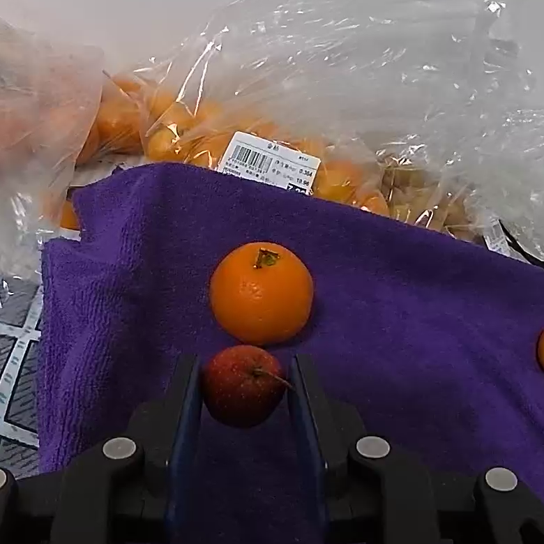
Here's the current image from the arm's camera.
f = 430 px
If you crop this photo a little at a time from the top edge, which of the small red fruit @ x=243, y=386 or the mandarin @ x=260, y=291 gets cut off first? The mandarin
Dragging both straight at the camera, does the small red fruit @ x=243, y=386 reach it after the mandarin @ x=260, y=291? No
